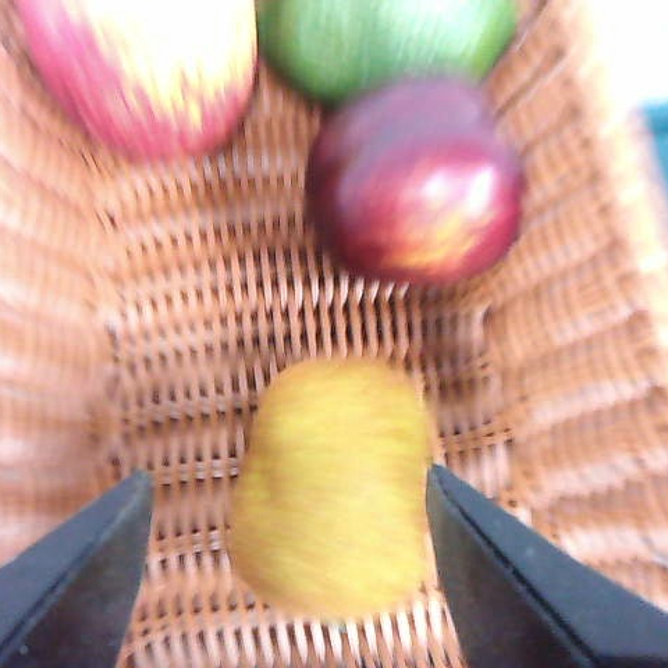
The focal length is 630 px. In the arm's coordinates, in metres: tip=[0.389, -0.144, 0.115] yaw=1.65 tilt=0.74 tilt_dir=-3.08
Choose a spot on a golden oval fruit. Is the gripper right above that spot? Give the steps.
Golden oval fruit: at (330, 487)
Where the gripper would land: (293, 510)
Error right in the picture ≈ 0.009 m
Error up in the picture ≈ 0.005 m
Picture right, in the arm's axes = (cos(yaw), sin(yaw)) = (cos(1.65), sin(1.65)) = (-0.079, 0.997)
Picture up, in the arm's axes = (-sin(yaw), cos(yaw)) = (-0.997, -0.079)
Move = error right × picture right + error up × picture up = 0.009 × (-0.079, 0.997) + 0.005 × (-0.997, -0.079) = (-0.006, 0.009) m
Goal = tip + move = (0.389, -0.144) + (-0.006, 0.009) = (0.383, -0.135) m
Distance to move = √((-0.006)² + 0.009²) = 0.011 m
Lined up (within 0.02 m)? 0.011 < 0.02, so yes
